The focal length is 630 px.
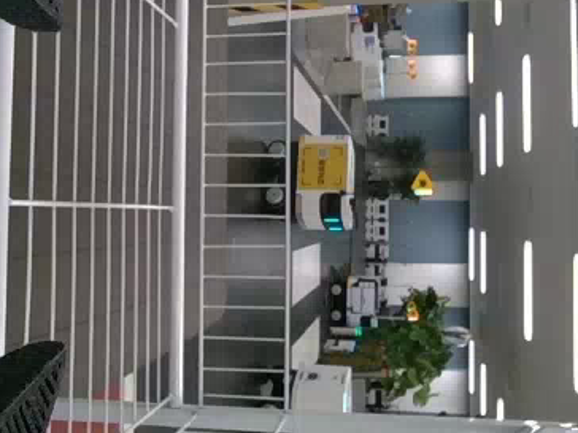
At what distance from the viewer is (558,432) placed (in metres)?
0.500

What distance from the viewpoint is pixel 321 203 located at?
484.4cm

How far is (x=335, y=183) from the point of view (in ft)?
15.848

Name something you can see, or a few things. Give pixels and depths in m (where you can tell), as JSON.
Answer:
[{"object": "yellow-and-white machine", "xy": [324, 181], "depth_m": 4.855}, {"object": "leafy green plant", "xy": [416, 346]}]

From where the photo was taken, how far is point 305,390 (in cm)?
463.0
